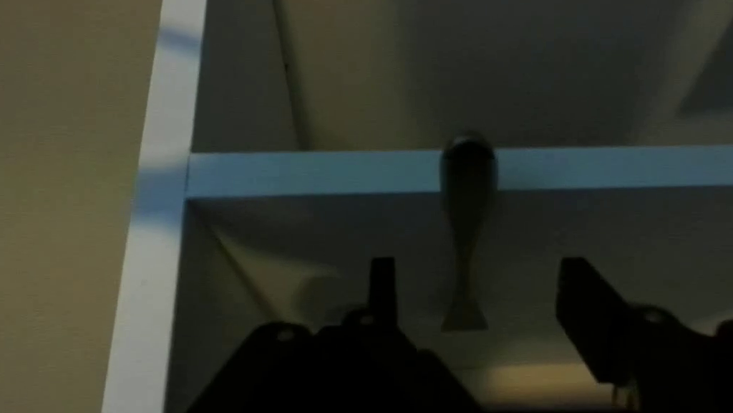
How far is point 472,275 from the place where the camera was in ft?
0.624

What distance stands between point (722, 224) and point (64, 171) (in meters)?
0.508

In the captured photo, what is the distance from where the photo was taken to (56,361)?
1.576 ft

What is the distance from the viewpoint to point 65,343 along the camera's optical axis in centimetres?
48.1

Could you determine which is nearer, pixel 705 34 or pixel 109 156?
pixel 705 34

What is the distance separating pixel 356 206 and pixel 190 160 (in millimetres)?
44

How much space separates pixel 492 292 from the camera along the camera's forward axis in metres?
0.210

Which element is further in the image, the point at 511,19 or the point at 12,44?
the point at 12,44

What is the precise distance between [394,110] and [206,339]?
307 millimetres

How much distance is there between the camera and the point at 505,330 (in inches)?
10.65

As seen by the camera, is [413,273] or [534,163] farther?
[413,273]

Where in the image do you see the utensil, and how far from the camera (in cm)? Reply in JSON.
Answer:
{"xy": [465, 231], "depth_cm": 14.8}

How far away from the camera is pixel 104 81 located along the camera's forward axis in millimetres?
492

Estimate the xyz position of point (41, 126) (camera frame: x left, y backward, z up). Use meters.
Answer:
(0.294, -0.491, 0.072)

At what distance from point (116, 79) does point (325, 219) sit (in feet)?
1.394

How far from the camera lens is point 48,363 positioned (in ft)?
1.576

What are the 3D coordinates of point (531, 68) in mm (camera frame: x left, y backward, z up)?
(-120, -379, 100)

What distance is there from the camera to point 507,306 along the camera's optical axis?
0.757 ft
